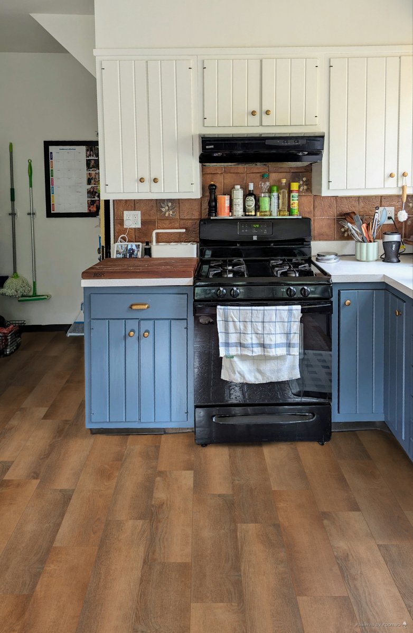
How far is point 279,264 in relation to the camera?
3.59 m

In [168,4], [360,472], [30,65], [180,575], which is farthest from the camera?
[30,65]

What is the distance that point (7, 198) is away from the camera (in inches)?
224

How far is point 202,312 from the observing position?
3125 millimetres

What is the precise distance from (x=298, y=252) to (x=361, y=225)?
1.36 ft

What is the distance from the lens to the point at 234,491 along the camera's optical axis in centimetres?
276

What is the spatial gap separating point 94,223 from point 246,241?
2362 millimetres

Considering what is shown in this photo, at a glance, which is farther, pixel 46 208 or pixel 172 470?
pixel 46 208

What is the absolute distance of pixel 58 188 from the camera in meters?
5.71

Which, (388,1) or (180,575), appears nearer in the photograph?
(180,575)

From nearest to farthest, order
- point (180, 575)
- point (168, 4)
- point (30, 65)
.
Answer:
point (180, 575)
point (168, 4)
point (30, 65)

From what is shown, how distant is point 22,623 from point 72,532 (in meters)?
0.53

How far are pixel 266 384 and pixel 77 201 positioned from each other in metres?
3.25

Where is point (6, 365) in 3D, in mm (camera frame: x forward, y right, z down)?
(4820, -1537, 378)

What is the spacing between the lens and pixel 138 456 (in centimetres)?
315

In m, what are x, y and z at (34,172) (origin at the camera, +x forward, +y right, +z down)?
(5.65, -1.55, -1.30)

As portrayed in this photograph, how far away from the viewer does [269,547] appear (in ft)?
7.62

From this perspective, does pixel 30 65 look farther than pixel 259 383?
Yes

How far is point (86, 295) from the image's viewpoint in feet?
10.7

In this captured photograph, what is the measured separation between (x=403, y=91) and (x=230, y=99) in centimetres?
97

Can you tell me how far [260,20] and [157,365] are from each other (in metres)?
2.00

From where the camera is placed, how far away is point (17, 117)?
5566 millimetres

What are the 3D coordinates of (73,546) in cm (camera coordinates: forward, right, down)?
(234, -50, 86)
